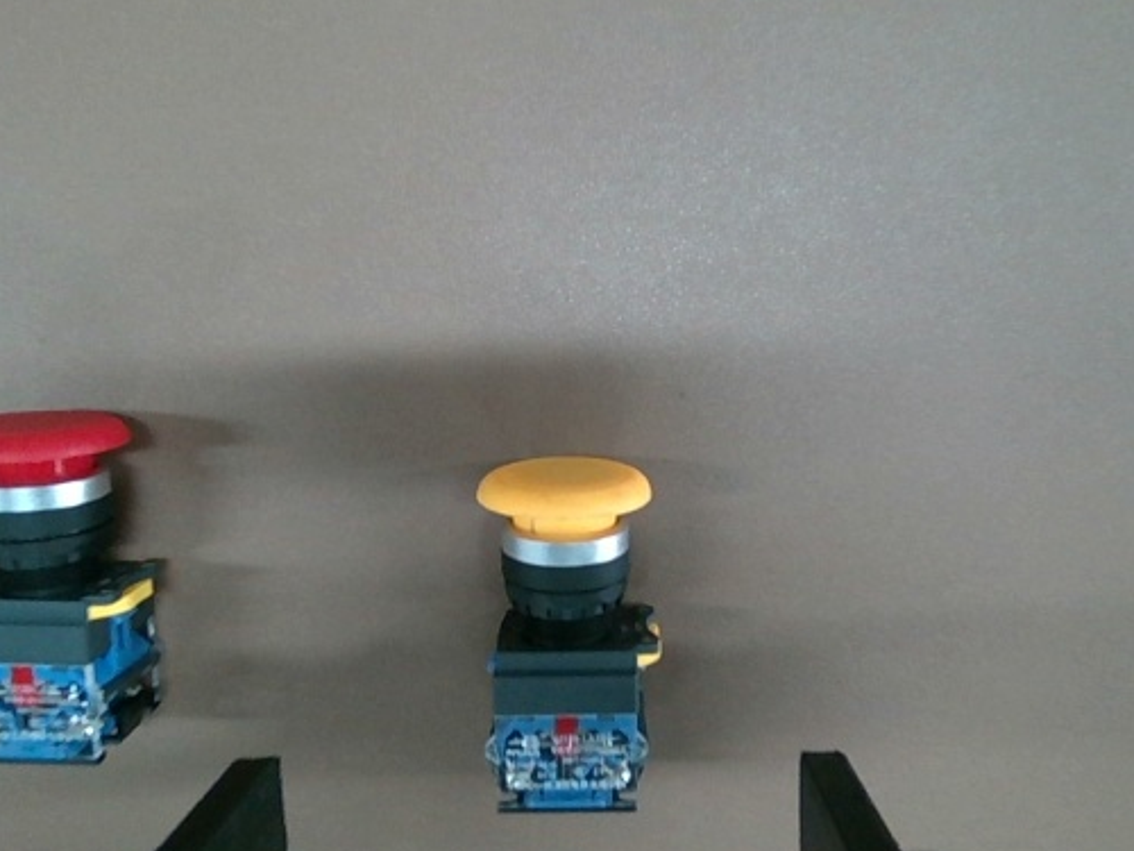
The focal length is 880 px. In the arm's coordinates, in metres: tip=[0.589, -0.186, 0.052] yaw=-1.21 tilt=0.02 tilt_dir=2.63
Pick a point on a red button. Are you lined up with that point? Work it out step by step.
Red button: at (39, 586)
Going straight down, the gripper lands at: (551, 697)
Offset right in the image ~ -0.116 m
Offset up in the image ~ 0.026 m
Image right, in the arm's axes = (cos(yaw), sin(yaw)) = (cos(-1.21), sin(-1.21)) = (0.353, -0.936)
Image up, in the arm's axes = (-sin(yaw), cos(yaw)) = (0.936, 0.353)
Move = offset right * image right + offset up * image up = -0.116 * (0.353, -0.936) + 0.026 * (0.936, 0.353) = (-0.017, 0.118) m
Target = tip + move = (0.589, -0.186) + (-0.017, 0.118) = (0.572, -0.068) m
Length of the move = sqrt((-0.017)**2 + 0.118**2) = 0.119 m
Lined up (within 0.02 m)? 0.119 >= 0.02, so no
